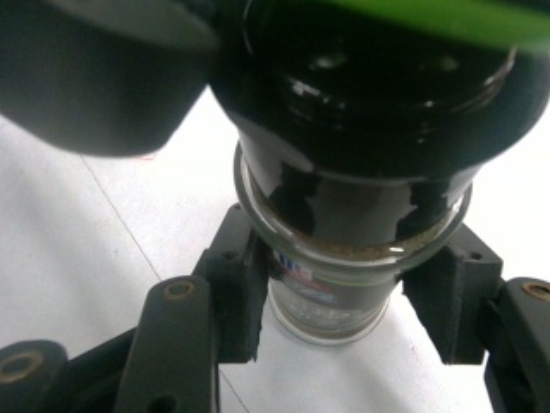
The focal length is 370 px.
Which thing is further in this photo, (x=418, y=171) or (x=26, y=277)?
(x=26, y=277)

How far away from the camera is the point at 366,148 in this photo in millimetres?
38

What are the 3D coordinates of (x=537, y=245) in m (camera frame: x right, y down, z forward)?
(0.100, 0.015, 0.134)

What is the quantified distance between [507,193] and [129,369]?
15.2 cm

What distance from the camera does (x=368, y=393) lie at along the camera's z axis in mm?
116

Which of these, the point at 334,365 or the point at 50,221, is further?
the point at 50,221

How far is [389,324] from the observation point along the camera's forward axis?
125 millimetres

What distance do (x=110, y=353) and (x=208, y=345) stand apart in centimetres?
2.1

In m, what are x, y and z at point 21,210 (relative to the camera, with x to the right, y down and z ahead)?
(-0.103, 0.002, 0.159)

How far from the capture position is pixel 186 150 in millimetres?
168

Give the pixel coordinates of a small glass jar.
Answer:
[329,298]

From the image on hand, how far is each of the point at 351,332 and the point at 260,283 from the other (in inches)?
1.77

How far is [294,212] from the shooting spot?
53 mm

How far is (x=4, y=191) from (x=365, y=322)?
0.157 meters

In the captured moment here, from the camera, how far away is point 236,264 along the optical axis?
0.237 feet

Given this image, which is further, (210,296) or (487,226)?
(487,226)

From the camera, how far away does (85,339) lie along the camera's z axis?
0.131 meters

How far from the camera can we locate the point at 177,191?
158mm
